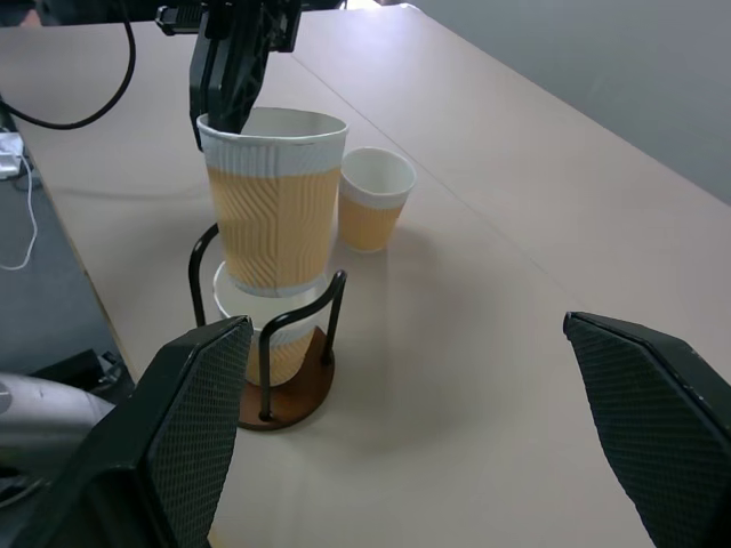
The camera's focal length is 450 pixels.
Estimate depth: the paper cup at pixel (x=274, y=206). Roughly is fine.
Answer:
~21 centimetres.
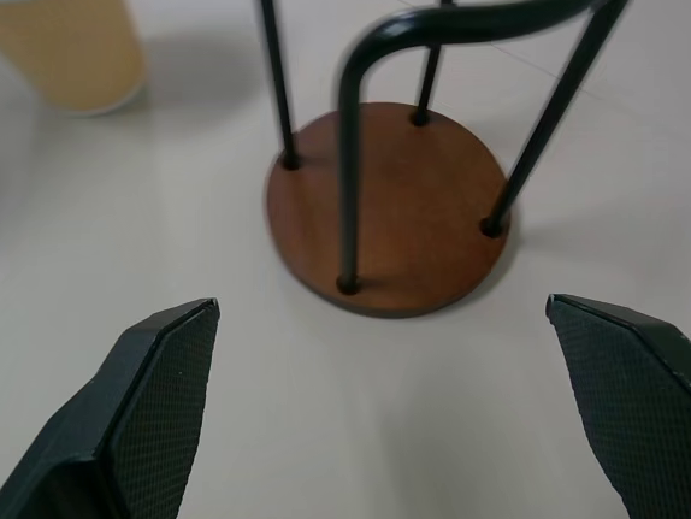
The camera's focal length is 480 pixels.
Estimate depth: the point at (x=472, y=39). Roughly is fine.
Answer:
~9 centimetres.
